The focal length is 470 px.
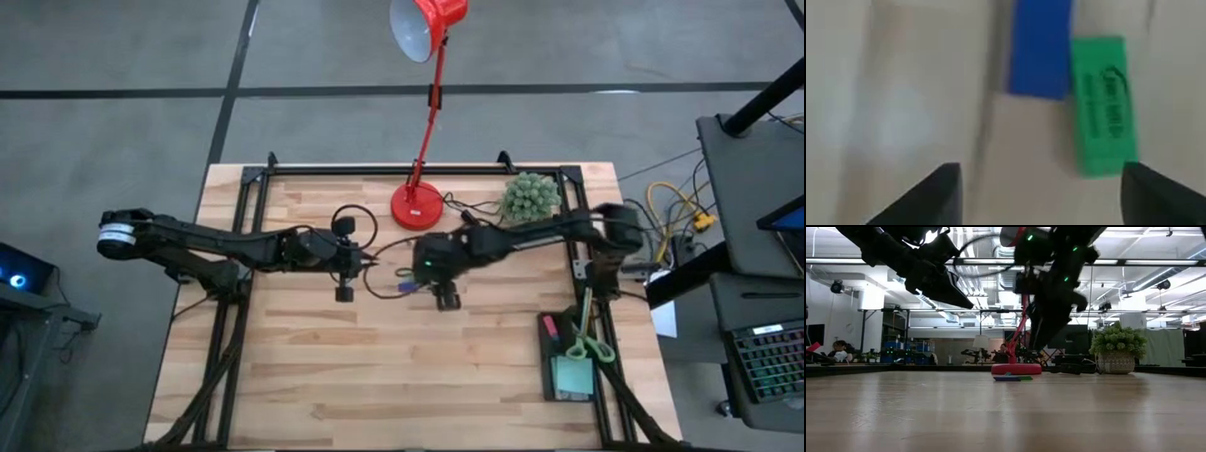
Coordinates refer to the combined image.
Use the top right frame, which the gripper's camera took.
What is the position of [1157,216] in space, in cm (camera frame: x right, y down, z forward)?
(2.8, 1.9, 8.7)

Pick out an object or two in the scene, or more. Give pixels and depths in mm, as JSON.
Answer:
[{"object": "green eraser", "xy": [1100, 105], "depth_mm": 164}, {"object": "blue eraser", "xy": [1042, 26], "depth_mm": 163}]

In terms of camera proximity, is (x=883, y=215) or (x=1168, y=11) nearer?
(x=883, y=215)

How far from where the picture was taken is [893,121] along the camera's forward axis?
0.163 metres

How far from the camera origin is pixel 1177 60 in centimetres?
17.4

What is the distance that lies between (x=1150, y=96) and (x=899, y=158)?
92mm

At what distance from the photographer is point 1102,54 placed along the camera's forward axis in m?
0.165

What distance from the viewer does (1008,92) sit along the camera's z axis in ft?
0.542

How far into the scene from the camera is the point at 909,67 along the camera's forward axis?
0.539 ft

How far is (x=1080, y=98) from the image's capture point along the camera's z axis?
164mm

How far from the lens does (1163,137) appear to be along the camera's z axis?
172mm

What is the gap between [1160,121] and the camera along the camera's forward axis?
0.172 m

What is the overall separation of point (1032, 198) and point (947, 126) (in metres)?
0.039

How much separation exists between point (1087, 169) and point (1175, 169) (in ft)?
0.110

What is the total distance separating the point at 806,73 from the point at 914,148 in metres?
0.045

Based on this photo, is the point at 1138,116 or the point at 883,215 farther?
the point at 1138,116

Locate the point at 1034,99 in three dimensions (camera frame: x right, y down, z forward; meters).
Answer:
(0.010, -0.005, 0.168)

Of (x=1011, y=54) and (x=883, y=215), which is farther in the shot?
(x=1011, y=54)
